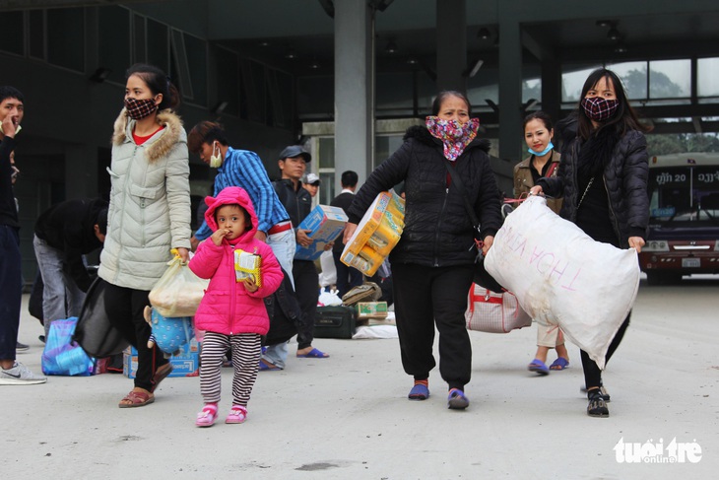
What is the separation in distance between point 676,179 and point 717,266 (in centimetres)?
256

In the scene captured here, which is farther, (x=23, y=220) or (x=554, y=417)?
(x=23, y=220)

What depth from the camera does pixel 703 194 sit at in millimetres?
23719

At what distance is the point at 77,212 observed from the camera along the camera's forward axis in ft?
30.2

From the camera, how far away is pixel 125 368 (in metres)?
8.41

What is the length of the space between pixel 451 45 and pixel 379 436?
19049mm

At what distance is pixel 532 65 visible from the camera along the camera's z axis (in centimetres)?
3550

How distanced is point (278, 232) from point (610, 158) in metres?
3.23

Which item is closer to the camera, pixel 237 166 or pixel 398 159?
pixel 398 159

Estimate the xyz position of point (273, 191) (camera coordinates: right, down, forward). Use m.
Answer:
(-0.71, -0.40, 8.48)

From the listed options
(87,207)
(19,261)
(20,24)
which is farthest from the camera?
(20,24)

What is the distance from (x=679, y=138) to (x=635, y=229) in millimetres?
32964

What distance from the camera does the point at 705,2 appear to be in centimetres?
2656

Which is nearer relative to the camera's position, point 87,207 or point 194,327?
point 194,327

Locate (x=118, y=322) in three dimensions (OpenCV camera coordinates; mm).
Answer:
(-1567, 538, 6719)

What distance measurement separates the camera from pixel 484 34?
29.2m

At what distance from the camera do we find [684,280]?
1053 inches

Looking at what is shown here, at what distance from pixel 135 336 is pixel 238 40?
81.1 feet

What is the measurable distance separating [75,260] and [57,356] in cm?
116

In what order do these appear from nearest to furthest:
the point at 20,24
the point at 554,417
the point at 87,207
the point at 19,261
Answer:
the point at 554,417 < the point at 19,261 < the point at 87,207 < the point at 20,24

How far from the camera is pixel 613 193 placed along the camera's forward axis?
6.27m

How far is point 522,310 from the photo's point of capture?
7.98 meters

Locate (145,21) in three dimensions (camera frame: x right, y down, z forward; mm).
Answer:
(-5598, -5714, 26984)
